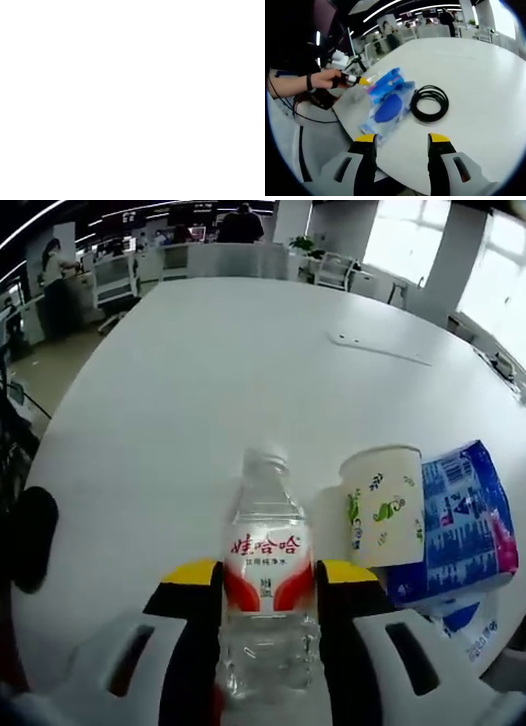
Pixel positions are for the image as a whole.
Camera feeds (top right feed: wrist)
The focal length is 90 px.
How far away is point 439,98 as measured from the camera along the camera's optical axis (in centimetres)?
22.4

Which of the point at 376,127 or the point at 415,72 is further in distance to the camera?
the point at 415,72

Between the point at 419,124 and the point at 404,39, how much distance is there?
3.128 metres

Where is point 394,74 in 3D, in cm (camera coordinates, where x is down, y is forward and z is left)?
(-6.8, 27.5, 1.5)

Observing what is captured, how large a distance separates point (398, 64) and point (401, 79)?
0.787ft

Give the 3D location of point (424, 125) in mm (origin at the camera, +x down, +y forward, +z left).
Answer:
(71, 195, -60)

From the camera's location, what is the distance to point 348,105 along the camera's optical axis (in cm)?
37.5

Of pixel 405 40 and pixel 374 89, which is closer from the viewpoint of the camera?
pixel 374 89

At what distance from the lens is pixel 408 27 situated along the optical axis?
2.222m

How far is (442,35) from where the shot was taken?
2.503ft

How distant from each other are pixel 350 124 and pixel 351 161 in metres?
0.279

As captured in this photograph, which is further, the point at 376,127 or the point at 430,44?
the point at 430,44

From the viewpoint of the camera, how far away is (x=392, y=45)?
3.138 meters

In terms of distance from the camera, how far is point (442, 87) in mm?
253

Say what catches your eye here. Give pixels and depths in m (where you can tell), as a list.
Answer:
- coiled black cable [429,102]
- blue pack [387,102]: 0.278 m

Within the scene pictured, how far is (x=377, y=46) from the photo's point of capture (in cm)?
384.5

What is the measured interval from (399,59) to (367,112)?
1.337ft

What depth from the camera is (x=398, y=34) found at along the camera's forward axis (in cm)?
292.6
